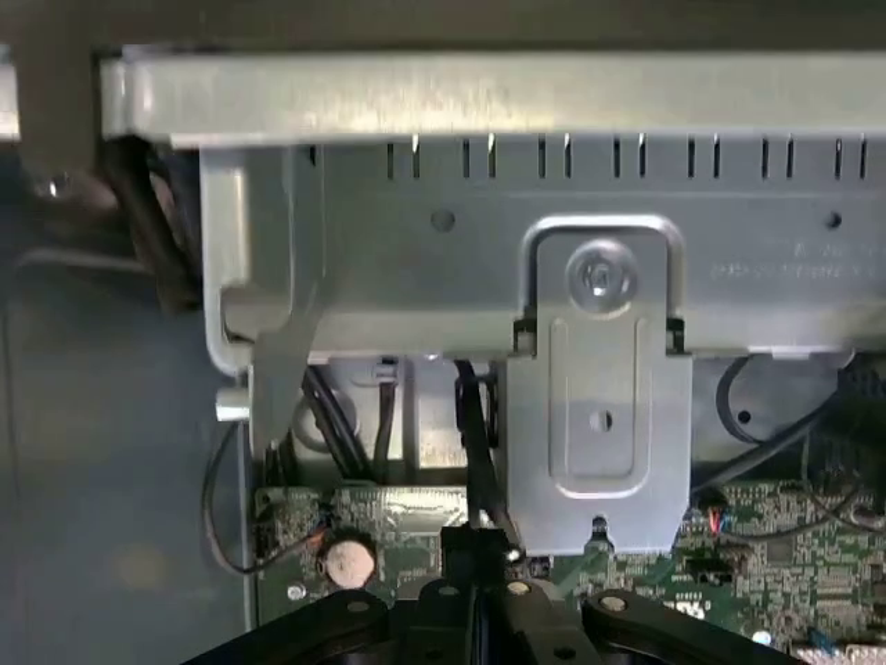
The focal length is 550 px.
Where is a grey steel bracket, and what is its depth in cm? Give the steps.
Location: (601, 387)
Edge pixels: (598, 216), (598, 517)
Size in the image = 517 - 216 = 301 px
Actual size ≈ 7.9 cm
Distance = focal length × actual size / size in the image = 550 × 7.9 / 301 = 14.4 cm
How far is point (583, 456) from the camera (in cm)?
14.4
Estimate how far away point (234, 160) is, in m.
0.08
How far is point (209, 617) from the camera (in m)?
0.22
